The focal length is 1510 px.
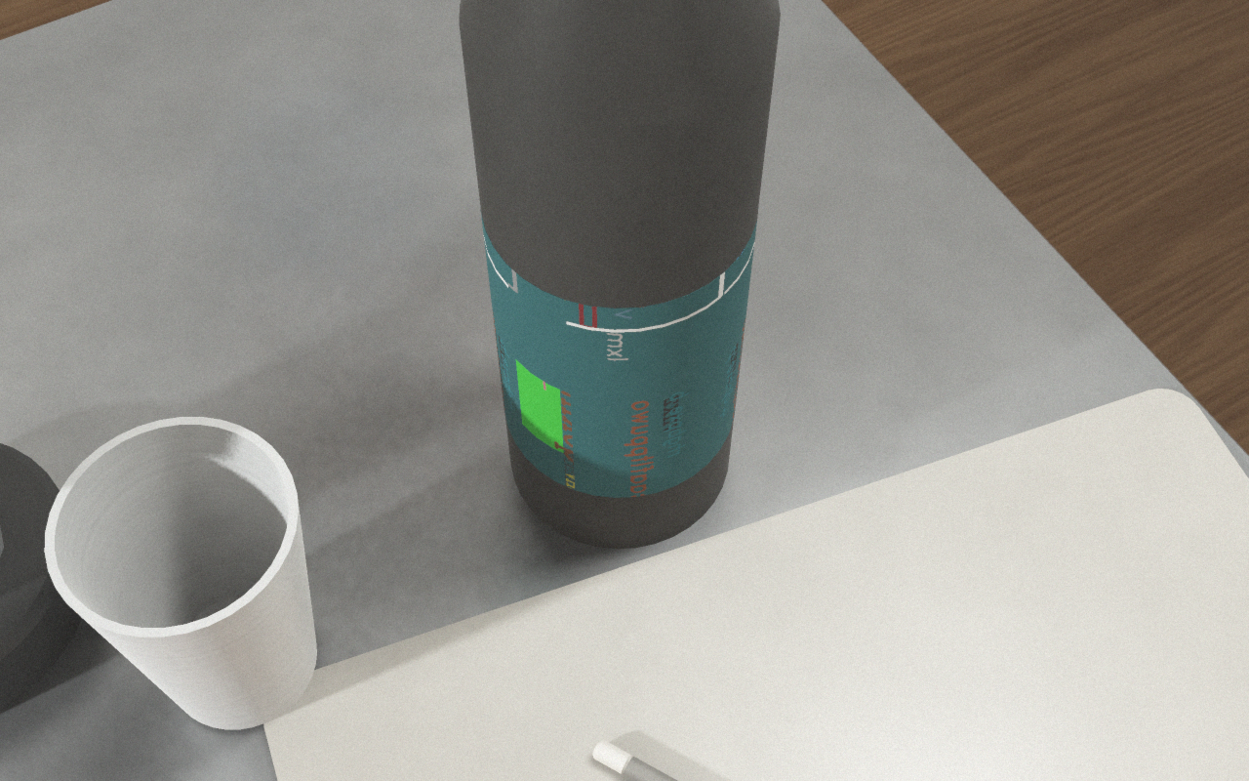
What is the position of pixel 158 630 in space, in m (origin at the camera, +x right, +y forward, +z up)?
(-0.138, 0.448, -0.071)

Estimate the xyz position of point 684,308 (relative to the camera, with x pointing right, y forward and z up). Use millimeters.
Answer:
(18, 462, 25)

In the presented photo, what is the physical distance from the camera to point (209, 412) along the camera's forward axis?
2.025ft

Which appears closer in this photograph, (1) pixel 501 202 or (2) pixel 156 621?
(1) pixel 501 202

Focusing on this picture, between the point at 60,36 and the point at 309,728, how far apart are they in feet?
1.278

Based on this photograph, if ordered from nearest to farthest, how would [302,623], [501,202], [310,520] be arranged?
[501,202] → [302,623] → [310,520]

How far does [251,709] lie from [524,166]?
0.228 m

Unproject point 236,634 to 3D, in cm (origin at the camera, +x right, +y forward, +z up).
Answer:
(-11.9, 46.4, -7.5)

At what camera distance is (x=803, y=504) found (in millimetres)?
594

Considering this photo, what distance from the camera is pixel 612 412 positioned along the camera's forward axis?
1.647ft

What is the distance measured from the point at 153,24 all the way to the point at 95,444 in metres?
0.242

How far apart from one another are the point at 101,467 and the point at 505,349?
136 millimetres

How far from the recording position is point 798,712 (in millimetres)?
544

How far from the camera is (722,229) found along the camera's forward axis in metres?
0.442

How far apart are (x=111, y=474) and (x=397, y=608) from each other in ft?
0.414

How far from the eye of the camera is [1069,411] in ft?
2.029

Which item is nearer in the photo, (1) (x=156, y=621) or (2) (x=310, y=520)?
(1) (x=156, y=621)

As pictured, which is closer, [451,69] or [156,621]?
[156,621]

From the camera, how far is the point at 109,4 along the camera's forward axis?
29.53 inches

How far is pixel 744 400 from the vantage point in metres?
0.621

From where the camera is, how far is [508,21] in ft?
1.275

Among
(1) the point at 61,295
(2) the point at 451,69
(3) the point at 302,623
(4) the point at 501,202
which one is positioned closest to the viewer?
(4) the point at 501,202
